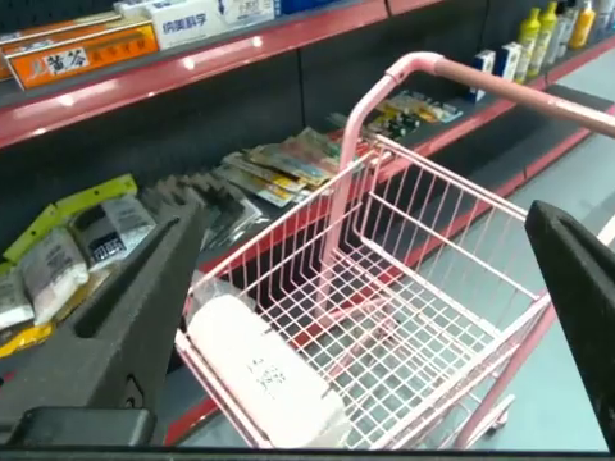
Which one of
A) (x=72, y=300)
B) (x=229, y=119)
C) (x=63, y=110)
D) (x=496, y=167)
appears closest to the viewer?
(x=63, y=110)

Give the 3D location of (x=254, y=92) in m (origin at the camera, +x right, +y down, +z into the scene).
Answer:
(-0.135, -0.346, 1.073)

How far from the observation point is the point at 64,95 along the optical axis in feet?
1.895

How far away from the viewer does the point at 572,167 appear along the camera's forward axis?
168.0 cm

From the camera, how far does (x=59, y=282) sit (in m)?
0.821

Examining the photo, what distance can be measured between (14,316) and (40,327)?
4.9 centimetres

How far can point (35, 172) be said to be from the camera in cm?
87.1

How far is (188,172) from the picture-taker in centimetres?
107.9

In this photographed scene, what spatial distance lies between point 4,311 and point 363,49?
41.69 inches

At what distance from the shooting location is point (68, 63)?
58.5 centimetres

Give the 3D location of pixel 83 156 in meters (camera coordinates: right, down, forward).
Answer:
(-0.469, -0.155, 0.910)

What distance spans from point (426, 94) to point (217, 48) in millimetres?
854

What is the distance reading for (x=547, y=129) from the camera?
5.601ft

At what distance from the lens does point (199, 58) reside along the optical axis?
65.4 cm

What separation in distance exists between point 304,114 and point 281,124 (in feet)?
0.265

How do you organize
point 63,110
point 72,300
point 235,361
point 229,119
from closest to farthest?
point 235,361 → point 63,110 → point 72,300 → point 229,119

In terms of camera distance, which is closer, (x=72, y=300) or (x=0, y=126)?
(x=0, y=126)

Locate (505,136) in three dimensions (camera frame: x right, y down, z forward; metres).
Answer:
(0.798, -0.381, 1.674)

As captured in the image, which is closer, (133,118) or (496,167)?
(133,118)

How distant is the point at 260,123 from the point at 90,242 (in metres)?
0.516

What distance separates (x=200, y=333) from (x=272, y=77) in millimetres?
777

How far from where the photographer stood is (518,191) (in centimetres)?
159.6
